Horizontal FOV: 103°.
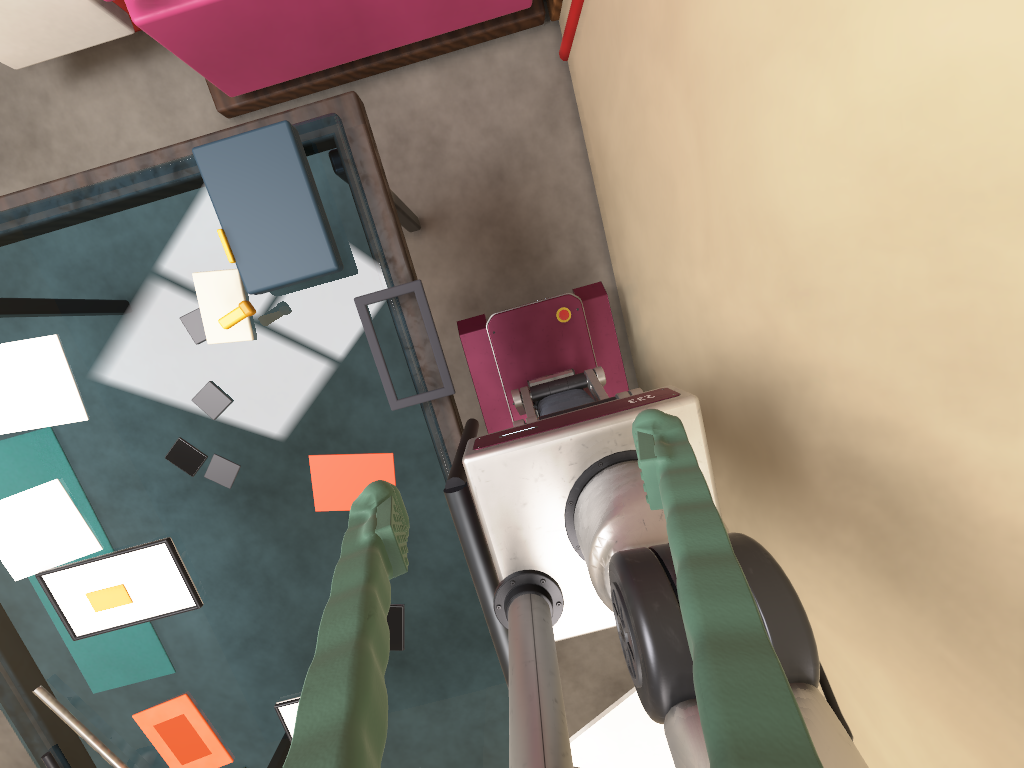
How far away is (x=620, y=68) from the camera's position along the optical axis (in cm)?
101.5

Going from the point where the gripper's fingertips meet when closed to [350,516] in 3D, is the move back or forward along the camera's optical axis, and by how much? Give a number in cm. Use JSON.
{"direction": "back", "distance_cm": 2.0}

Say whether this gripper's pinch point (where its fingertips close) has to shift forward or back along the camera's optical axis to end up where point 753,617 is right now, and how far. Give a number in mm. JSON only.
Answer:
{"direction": "back", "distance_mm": 103}

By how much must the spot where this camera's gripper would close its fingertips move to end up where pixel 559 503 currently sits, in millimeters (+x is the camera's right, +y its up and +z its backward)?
(56, -110, -329)

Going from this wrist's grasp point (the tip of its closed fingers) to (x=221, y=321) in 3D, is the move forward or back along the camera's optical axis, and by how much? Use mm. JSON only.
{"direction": "forward", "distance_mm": 576}

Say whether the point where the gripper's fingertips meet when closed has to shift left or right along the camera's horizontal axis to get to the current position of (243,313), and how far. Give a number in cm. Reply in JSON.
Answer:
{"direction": "left", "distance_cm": 49.4}

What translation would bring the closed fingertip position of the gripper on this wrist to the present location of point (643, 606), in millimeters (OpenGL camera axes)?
(91, -122, -120)

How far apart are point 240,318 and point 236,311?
0.01m

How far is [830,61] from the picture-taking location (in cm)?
46.7

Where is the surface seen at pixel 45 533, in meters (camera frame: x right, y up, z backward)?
(-1.018, -0.326, -0.887)

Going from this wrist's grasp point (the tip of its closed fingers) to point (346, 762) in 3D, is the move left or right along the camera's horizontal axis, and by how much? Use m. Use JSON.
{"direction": "left", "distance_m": 0.027}

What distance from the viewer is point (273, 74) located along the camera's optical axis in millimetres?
1266

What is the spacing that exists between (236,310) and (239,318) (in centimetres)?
1.5

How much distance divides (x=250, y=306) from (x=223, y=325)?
6.3 centimetres

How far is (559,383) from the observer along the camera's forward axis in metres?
1.11

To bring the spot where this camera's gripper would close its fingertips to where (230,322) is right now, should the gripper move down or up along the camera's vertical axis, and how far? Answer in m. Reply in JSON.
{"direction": "up", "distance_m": 0.149}

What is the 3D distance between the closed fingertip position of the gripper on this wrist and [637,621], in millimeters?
197

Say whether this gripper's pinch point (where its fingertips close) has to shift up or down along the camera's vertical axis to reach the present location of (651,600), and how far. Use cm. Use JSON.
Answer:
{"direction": "down", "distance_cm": 11.9}

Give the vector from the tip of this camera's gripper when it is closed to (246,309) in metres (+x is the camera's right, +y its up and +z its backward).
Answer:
(-0.485, 0.172, -0.569)

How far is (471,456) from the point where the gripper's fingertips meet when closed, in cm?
32.8
